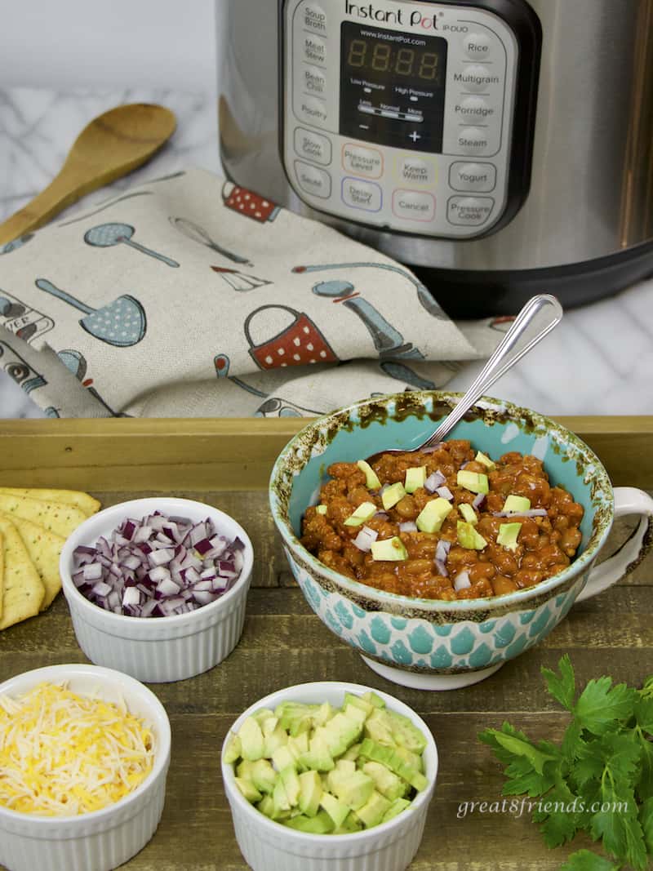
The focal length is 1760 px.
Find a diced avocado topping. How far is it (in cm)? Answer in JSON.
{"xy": [335, 753], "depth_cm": 72.9}
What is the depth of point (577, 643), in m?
0.846
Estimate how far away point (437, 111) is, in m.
0.950
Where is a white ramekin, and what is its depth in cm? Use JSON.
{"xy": [158, 633], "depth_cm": 80.6}
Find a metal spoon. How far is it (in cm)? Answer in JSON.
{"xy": [493, 366], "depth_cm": 87.4}
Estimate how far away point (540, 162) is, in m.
0.970
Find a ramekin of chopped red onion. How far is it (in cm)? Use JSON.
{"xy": [157, 587], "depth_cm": 82.5}
